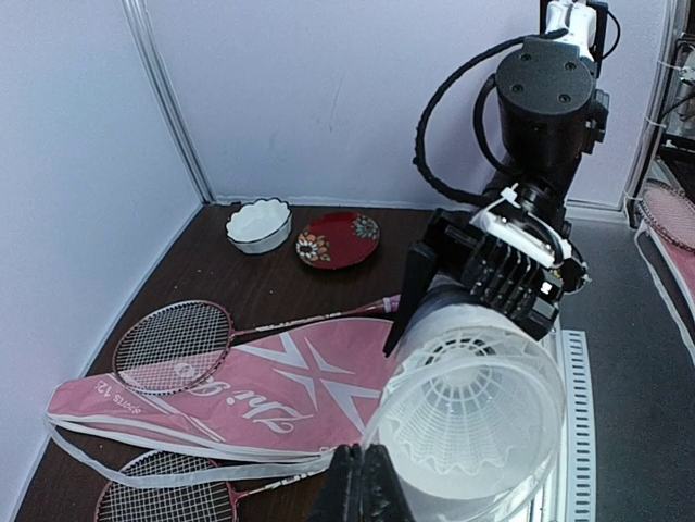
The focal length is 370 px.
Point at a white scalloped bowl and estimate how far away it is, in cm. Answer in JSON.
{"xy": [262, 225], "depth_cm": 73.7}
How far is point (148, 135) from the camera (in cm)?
69.5
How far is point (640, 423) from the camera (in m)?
0.36
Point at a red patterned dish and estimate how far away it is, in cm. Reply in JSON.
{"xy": [339, 239], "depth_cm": 68.4}
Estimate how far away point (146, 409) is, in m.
0.48
